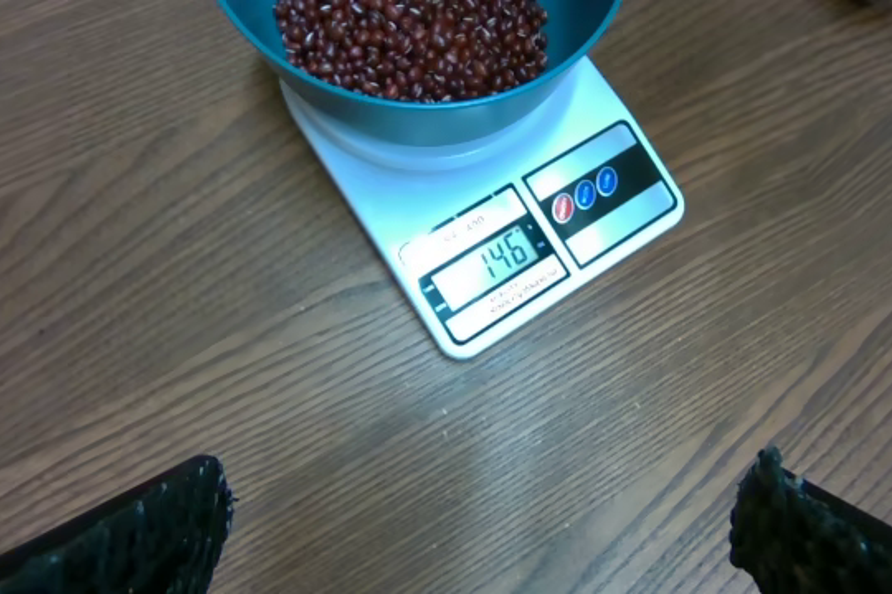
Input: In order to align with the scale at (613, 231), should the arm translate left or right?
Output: right
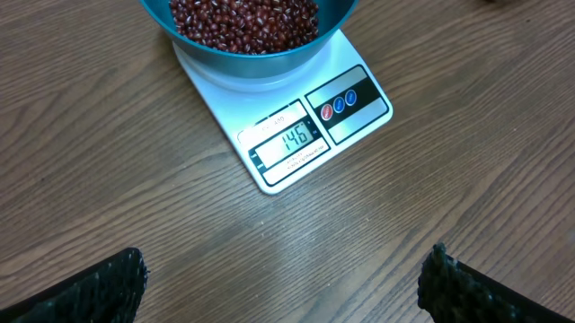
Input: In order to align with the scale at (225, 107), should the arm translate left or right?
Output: left
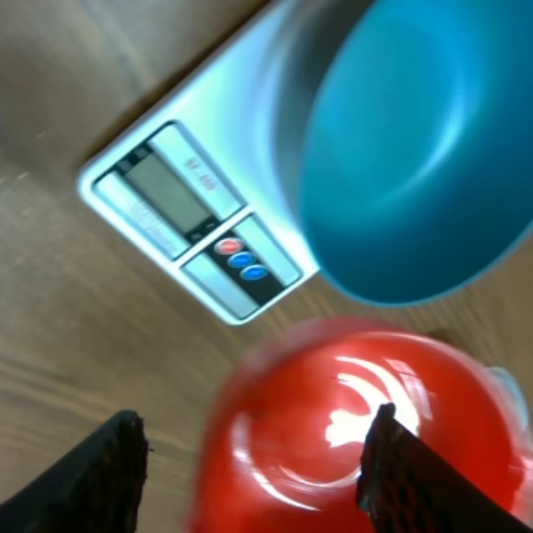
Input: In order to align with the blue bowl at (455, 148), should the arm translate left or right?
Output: right
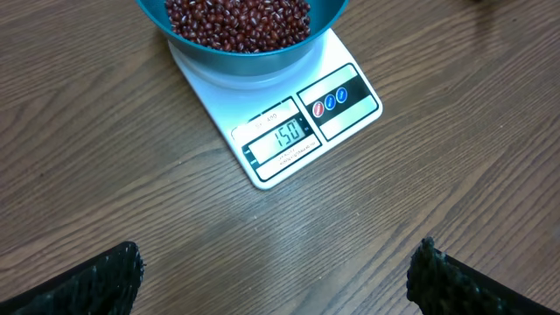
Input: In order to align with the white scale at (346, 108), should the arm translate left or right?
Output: right
